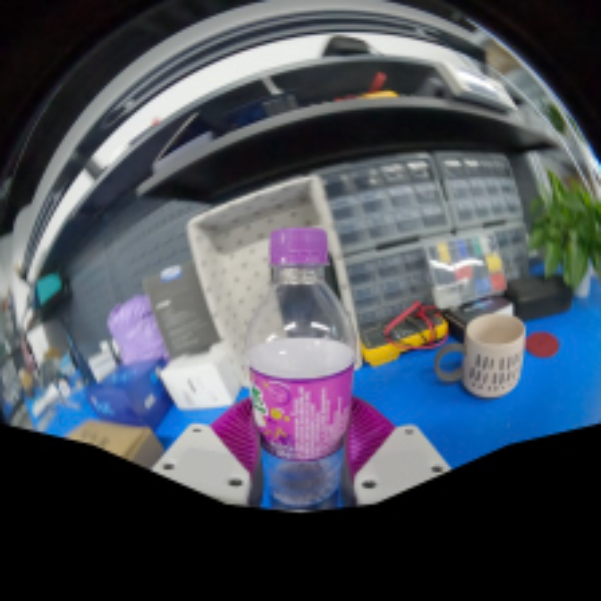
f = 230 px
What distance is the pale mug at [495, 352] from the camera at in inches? The pale mug at [495, 352] sits about 7.5 inches away.
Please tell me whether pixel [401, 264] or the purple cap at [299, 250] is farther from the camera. pixel [401, 264]
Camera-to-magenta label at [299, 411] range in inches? Approximately 3.9 inches.
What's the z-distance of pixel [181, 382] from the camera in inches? Around 15.8 inches.
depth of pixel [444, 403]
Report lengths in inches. It's 9.8 inches away.
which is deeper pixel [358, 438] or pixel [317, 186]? Pixel [317, 186] is the farther one.
